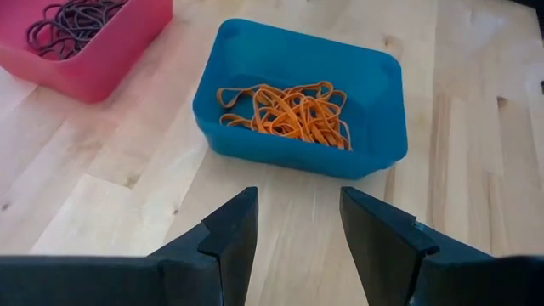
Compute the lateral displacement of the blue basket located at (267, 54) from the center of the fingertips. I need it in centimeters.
1.9 cm to the left
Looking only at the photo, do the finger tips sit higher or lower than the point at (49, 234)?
higher
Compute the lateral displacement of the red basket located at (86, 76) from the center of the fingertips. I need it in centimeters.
18.0 cm to the left
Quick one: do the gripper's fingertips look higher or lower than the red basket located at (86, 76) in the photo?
lower
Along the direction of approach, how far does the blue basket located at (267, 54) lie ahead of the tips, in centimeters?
approximately 22.2 cm
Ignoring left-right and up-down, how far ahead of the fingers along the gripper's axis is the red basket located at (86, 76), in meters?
approximately 0.158 m
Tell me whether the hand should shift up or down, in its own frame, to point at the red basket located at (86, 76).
up
